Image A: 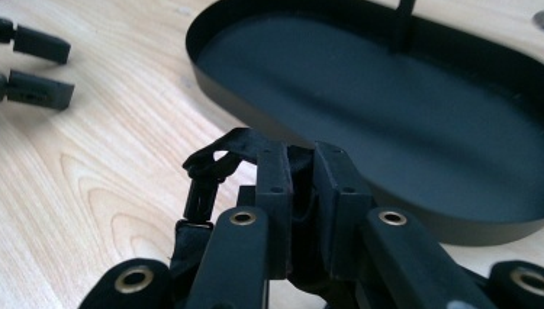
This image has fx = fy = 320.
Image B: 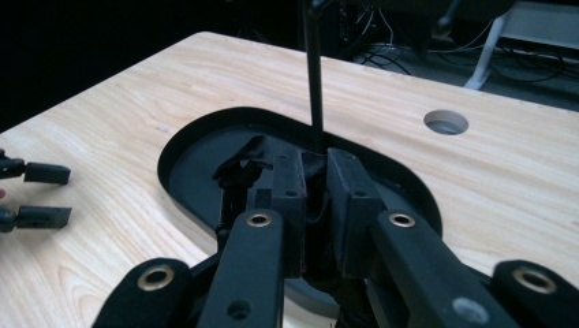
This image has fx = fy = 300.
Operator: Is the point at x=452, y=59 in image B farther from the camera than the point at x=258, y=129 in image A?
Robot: Yes.
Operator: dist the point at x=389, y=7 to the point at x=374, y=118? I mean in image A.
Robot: 10.0 cm.
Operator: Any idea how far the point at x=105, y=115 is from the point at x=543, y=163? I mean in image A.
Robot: 30.7 cm.
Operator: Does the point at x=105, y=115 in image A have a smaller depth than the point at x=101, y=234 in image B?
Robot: Yes.
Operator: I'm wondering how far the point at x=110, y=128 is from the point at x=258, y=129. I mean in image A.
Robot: 11.6 cm.
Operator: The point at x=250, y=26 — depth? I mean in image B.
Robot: 147.0 cm.
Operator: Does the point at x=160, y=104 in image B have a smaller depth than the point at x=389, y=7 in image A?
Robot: No.
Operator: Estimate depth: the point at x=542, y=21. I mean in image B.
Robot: 117.8 cm.
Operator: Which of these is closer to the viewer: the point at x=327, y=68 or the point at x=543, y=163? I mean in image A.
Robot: The point at x=543, y=163.
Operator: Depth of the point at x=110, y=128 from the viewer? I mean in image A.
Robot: 24.1 cm.
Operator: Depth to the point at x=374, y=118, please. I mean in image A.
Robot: 22.4 cm.
